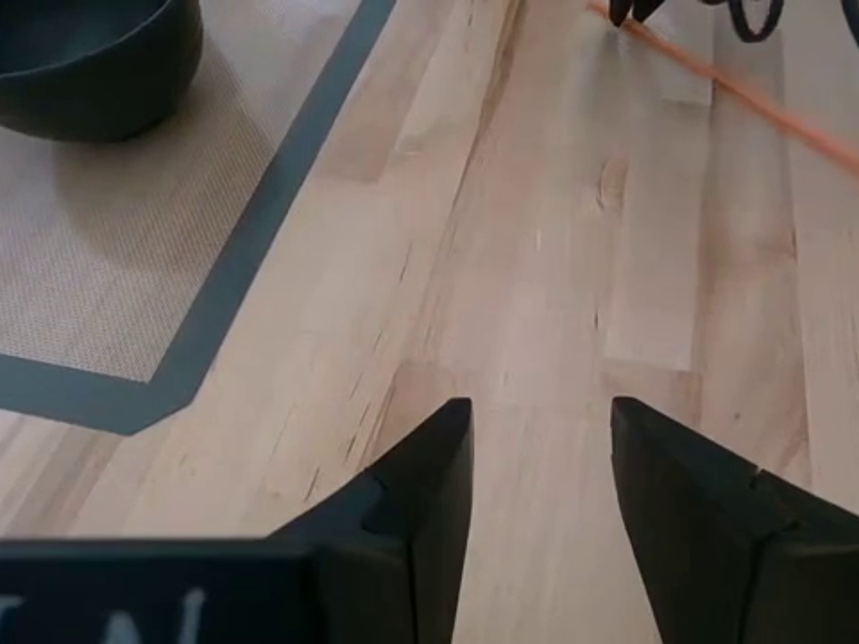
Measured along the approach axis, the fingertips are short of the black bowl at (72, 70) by 8 in.
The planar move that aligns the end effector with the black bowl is 8 in to the left and 3 in up.
